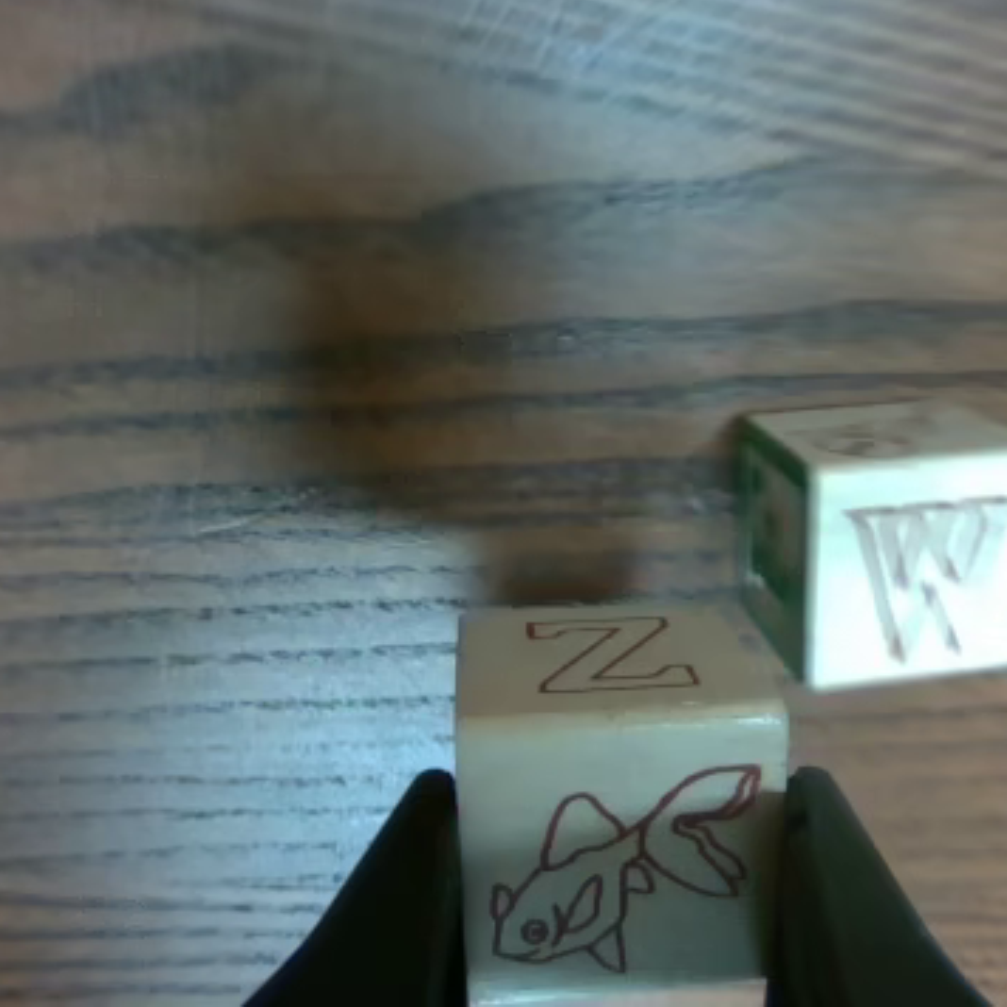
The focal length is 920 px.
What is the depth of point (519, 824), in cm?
8.2
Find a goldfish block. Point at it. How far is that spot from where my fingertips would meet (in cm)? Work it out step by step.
Where the fingertips would meet: pixel (595, 824), depth ≈ 9.5 cm
Goldfish block: pixel (623, 734), depth ≈ 8.1 cm
Forward = object depth − fingertip depth = 8.1 − 9.5 = -1.4 cm
Right of the fingertips ≈ 0.3 cm
Down from the fingertips ≈ -1.3 cm
Total distance = √(forward² + right² + down²) = √((-1.4)² + 0.3² + (-1.3)²) = 1.9 cm
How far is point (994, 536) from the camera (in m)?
0.107
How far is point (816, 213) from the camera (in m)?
0.124
